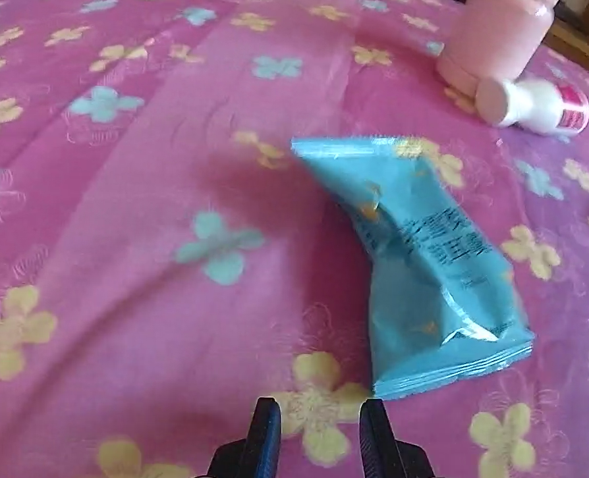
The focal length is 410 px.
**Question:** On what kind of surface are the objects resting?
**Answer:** The objects are resting on a pink cloth patterned with yellow and light blue flowers.

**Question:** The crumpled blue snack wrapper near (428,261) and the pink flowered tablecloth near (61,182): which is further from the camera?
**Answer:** the pink flowered tablecloth

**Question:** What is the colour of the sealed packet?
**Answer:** Light blue

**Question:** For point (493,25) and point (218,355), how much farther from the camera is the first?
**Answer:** roughly 114 millimeters

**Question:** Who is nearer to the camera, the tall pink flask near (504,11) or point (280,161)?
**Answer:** point (280,161)

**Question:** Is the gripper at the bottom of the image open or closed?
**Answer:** Open

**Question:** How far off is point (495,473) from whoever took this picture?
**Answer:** roughly 128 millimeters

